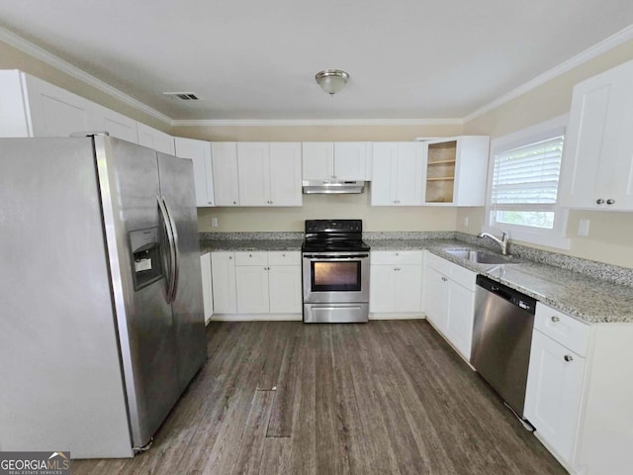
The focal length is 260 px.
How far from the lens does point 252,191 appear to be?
337 cm

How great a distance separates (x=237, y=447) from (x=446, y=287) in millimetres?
2294

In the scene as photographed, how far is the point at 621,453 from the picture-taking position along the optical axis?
4.36 ft

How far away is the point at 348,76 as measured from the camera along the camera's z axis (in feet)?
7.33

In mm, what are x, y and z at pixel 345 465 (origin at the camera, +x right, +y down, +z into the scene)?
(171, 1333, 1510)

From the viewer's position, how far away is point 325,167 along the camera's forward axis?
11.0 feet

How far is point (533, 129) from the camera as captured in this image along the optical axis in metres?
2.37

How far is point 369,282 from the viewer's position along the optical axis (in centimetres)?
318

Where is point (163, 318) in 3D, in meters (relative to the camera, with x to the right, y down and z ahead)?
(-1.04, 0.55, 1.75)

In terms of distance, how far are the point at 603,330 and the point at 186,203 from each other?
2.68 metres

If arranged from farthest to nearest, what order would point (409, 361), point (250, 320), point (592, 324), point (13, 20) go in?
point (250, 320) > point (409, 361) > point (13, 20) > point (592, 324)

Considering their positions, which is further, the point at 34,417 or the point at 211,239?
the point at 211,239

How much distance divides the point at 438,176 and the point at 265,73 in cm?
245

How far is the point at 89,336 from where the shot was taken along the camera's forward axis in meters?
1.42

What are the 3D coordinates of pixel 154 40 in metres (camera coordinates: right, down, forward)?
(-1.08, -1.32, 1.73)

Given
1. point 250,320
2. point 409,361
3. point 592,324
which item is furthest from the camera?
point 250,320

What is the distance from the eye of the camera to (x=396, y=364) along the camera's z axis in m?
2.42

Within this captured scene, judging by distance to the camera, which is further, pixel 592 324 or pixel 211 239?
pixel 211 239

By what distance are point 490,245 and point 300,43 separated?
2806 mm

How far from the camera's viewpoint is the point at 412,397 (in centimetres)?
202

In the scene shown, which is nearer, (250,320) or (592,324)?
(592,324)

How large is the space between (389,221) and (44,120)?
347 centimetres

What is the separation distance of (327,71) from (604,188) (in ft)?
6.57
